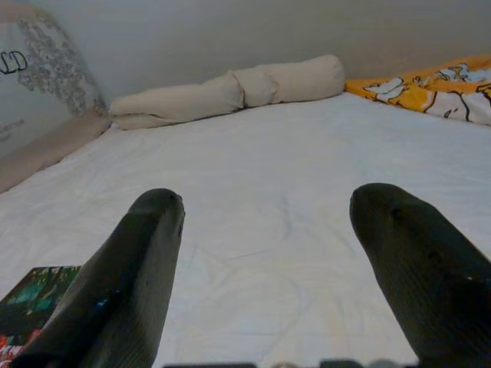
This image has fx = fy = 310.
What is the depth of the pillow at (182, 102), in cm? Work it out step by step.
Physical span ≈ 49.0 cm
Edges: (114, 118), (242, 89)
Apparent span = √((242 - 114)² + (118 - 89)²) = 131 px
Depth = focal length · physical span / apparent span = 310 · 49.0 / 131 = 116.0 cm
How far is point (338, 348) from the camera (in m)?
0.266
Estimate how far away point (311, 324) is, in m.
0.291
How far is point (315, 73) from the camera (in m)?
1.036
